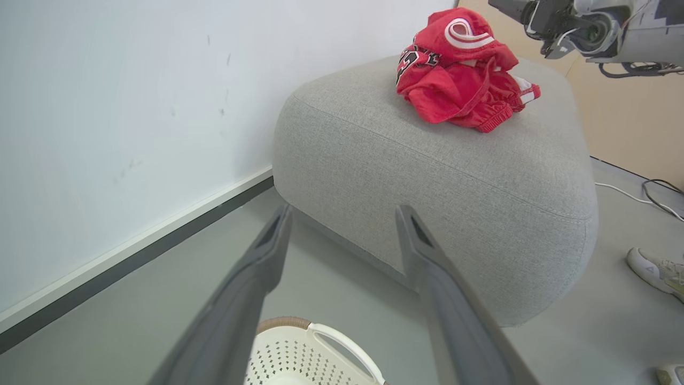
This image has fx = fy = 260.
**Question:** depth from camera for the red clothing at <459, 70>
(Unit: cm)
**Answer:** 37.3 centimetres

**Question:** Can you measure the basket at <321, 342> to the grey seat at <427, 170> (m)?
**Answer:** 0.279 metres

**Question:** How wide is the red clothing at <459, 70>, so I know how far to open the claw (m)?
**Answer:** 0.156 metres

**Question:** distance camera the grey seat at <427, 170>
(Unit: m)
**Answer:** 0.367 metres

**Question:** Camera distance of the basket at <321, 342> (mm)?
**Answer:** 343 millimetres

